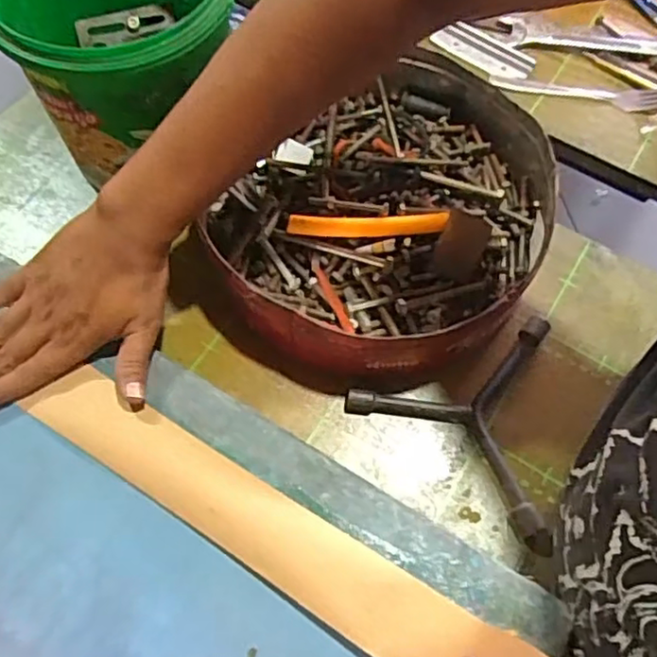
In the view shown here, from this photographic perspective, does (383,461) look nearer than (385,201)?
Yes

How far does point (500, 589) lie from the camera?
385mm

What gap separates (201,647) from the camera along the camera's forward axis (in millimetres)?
368

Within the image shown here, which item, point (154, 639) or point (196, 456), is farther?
point (196, 456)

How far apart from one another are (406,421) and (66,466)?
0.229 m

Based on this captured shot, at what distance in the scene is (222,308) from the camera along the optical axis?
1.630 feet

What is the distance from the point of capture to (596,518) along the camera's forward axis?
334mm

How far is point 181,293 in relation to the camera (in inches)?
19.72

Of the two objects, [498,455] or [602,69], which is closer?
[498,455]

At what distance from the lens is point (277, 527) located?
0.386m

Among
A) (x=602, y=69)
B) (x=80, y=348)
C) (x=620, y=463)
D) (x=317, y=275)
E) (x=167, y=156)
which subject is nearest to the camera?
(x=620, y=463)

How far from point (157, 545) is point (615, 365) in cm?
34.9

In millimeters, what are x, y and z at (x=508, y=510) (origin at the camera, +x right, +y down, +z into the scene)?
(119, 121, 425)

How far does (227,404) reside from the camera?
0.431m

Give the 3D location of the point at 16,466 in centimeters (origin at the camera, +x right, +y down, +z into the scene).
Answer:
(-19.8, 8.8, 40.9)

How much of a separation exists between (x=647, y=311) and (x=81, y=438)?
0.427 m

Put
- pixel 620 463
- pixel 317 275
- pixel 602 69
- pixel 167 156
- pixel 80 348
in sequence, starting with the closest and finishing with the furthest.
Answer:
pixel 620 463
pixel 167 156
pixel 80 348
pixel 317 275
pixel 602 69

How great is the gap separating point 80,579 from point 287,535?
126 millimetres

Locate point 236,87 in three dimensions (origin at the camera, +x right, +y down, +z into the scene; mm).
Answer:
(-52, -136, 361)

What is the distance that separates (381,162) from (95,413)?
0.941ft

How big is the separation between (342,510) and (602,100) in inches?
17.97

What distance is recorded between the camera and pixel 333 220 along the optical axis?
0.483m

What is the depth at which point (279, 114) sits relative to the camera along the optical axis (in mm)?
370
